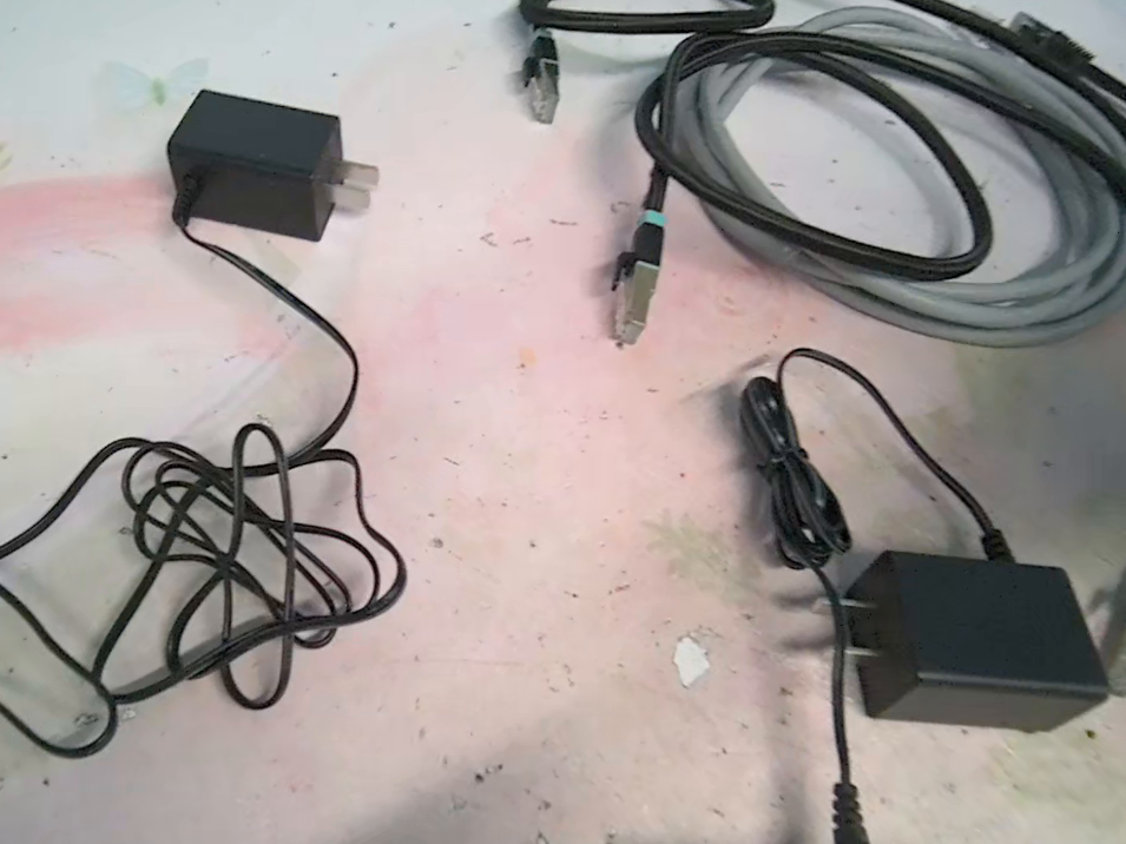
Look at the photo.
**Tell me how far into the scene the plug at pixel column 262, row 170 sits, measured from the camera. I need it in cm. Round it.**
It's roughly 26 cm from the lens.

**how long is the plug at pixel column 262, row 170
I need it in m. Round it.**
I'd put the plug at pixel column 262, row 170 at 0.07 m.

